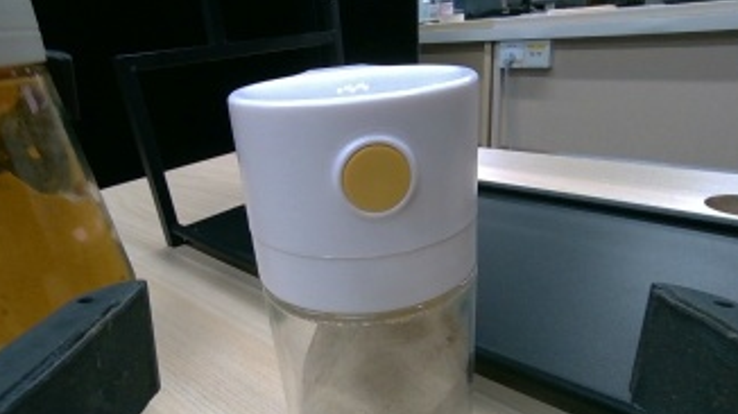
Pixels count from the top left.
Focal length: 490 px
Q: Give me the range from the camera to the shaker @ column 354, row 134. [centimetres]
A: Roughly 10.7 centimetres.
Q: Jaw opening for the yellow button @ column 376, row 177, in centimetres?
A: Roughly 1.6 centimetres.
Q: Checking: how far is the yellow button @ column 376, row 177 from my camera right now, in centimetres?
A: Roughly 11.1 centimetres.
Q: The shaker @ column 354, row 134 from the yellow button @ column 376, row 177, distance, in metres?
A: Roughly 0.011 metres.
